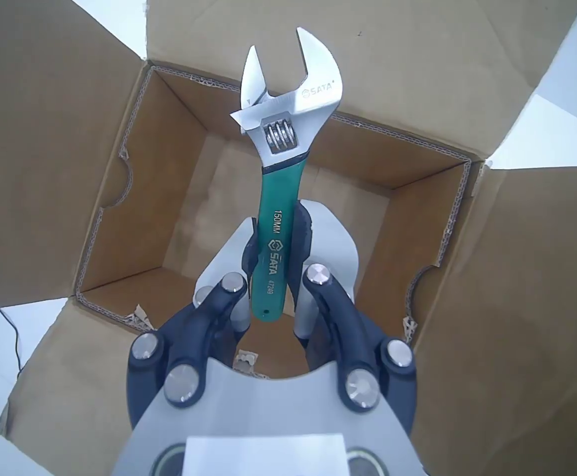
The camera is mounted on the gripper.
1. What depth would a depth sensor at the camera report for the spot at pixel x=125, y=244? (in cm)
25.9
2. What depth would a depth sensor at the camera report for the spot at pixel x=514, y=433? (in cm)
13.3
3. What depth would a depth sensor at the camera report for the adjustable wrench at x=286, y=116? (in cm)
9.9
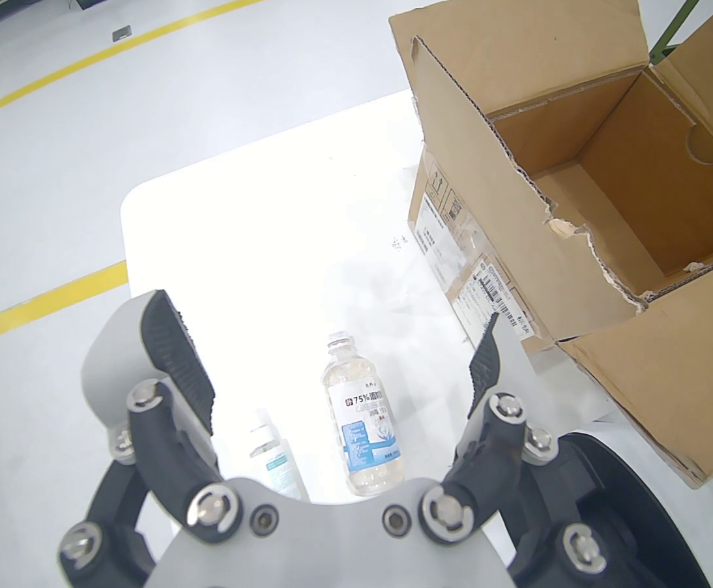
4. What depth would a depth sensor at the camera report for the spot at pixel x=661, y=392? (in cm)
21.5
5. What depth would a depth sensor at the camera report for the open cardboard box at x=579, y=215? (in cm)
47.2
6. What depth would a depth sensor at the camera report for the spot at pixel x=588, y=186? (in cm)
48.7
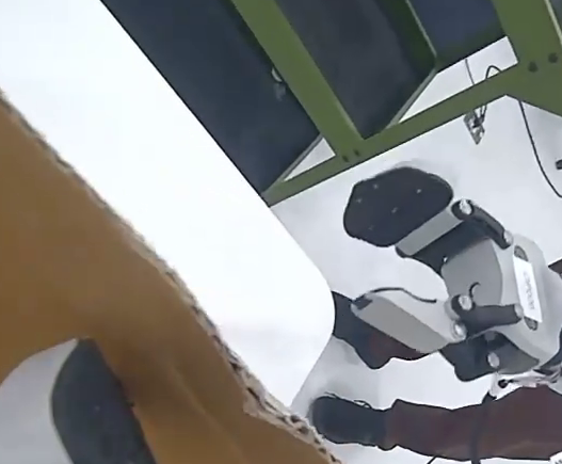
7. What depth would a depth sensor at the camera report for the spot at pixel x=449, y=431? (in cm)
101.3
8. What depth would a depth sensor at the camera report for the spot at pixel x=252, y=288? (in cm)
44.6
9. What depth would a depth sensor at the camera report for the spot at pixel x=415, y=299? (in cm)
22.8
